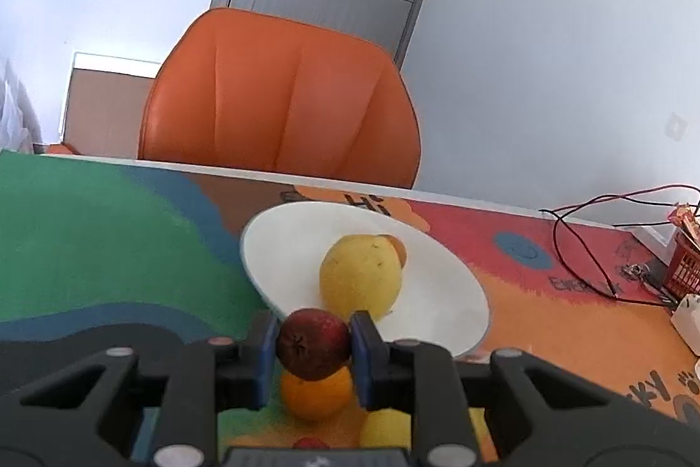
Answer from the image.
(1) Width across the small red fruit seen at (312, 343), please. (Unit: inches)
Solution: Close to 0.8in.
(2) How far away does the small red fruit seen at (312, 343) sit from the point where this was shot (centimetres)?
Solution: Approximately 12.9cm.
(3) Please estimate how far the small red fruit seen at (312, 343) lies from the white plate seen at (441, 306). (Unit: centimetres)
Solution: Looks like 26.7cm.
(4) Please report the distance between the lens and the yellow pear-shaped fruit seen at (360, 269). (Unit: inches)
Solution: The camera is 12.4in from the yellow pear-shaped fruit seen at (360, 269).
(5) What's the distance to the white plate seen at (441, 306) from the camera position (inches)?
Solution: The depth is 14.6in.
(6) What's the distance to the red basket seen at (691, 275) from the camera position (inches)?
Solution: The red basket seen at (691, 275) sits about 22.3in away.
